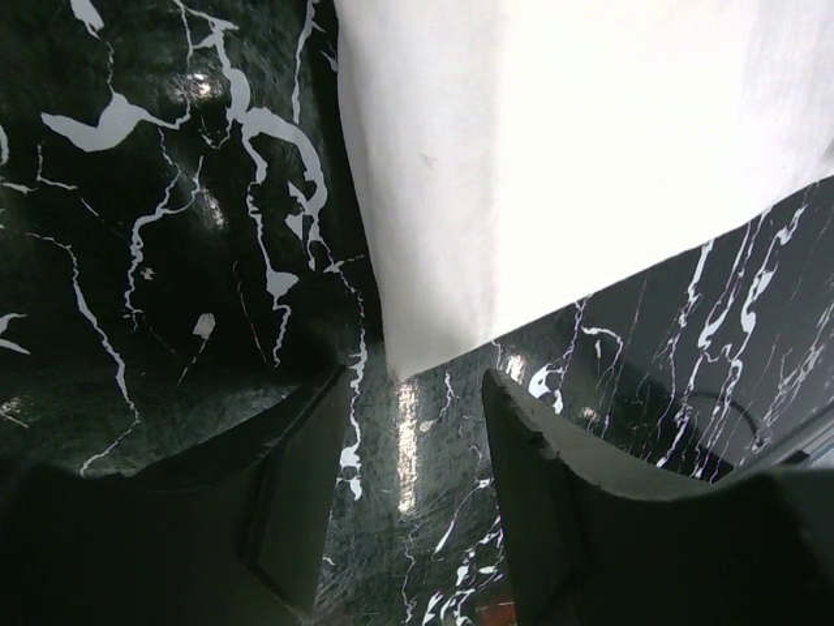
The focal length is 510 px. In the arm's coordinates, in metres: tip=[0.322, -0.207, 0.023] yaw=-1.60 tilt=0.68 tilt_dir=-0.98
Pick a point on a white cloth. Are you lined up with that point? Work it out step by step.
White cloth: pixel (545, 146)
Going straight down, the gripper lands at: (407, 379)
Gap right in the image ≈ 0.035 m
Gap up in the image ≈ 0.065 m
Image right, in the arm's axes = (cos(yaw), sin(yaw)) = (cos(-1.60), sin(-1.60)) = (-0.029, -1.000)
Image up, in the arm's axes = (-sin(yaw), cos(yaw)) = (1.000, -0.029)
Move = gap right * image right + gap up * image up = 0.035 * (-0.029, -1.000) + 0.065 * (1.000, -0.029) = (0.064, -0.037) m
Goal = tip + move = (0.322, -0.207) + (0.064, -0.037) = (0.386, -0.244) m
Length of the move = sqrt(0.064^2 + (-0.037)^2) = 0.074 m
Lined up (within 0.02 m)? 0.074 >= 0.02, so no
